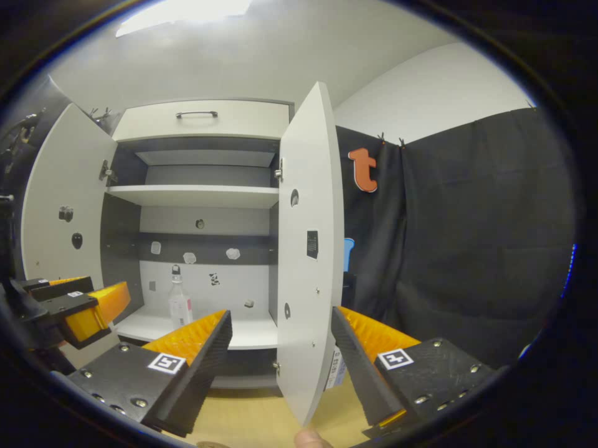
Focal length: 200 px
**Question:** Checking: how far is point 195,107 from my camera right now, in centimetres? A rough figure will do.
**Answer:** 40 cm

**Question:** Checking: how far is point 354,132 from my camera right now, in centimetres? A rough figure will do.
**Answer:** 101 cm

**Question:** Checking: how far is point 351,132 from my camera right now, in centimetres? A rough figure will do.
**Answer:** 100 cm

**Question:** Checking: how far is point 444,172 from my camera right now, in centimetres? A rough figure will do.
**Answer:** 82 cm

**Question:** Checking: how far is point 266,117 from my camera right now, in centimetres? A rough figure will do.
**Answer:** 47 cm

